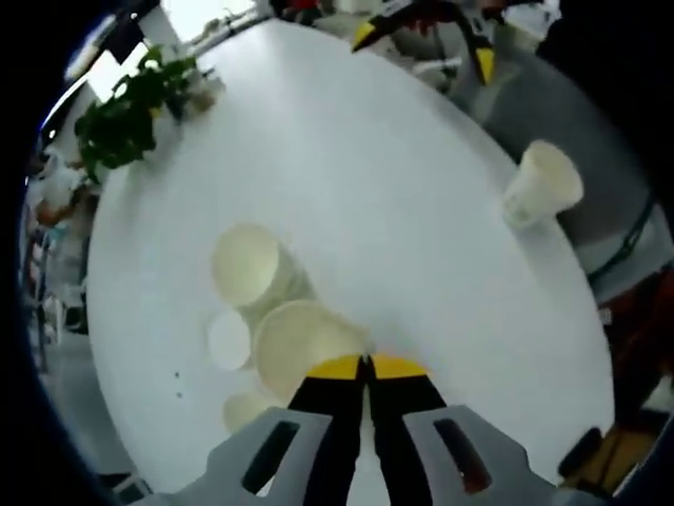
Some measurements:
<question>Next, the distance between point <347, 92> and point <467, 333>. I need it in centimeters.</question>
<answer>Around 41.6 centimeters</answer>
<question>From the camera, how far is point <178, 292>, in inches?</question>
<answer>Around 10.0 inches</answer>
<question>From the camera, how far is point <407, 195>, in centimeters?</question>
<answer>Around 25.3 centimeters</answer>
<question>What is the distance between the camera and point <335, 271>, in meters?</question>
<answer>Around 0.238 meters</answer>
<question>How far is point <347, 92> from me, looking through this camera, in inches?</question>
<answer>Around 12.6 inches</answer>
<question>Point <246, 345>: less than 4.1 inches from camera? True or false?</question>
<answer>False</answer>
